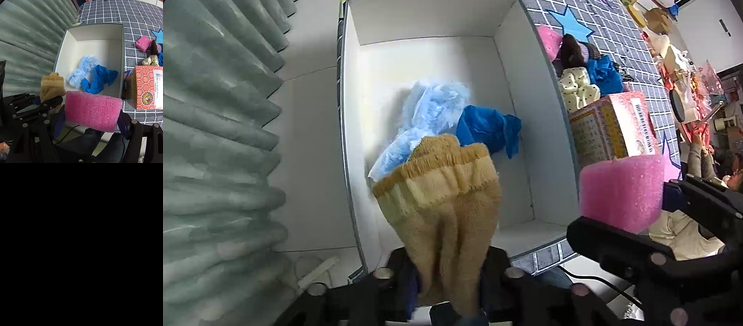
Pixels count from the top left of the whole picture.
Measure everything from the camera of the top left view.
camera-to-red patterned carton near (150, 86) distance - 96 mm
the cream dotted bow near (151, 60) to the pink foam block near (92, 109) straight line - 257 mm
depth at the pink foam block near (92, 109) - 84 mm
estimated 3D distance, the red patterned carton near (150, 86) to the surface at (115, 24) - 208 mm
further back: the surface at (60, 88) or the cream dotted bow near (151, 60) - The cream dotted bow near (151, 60)
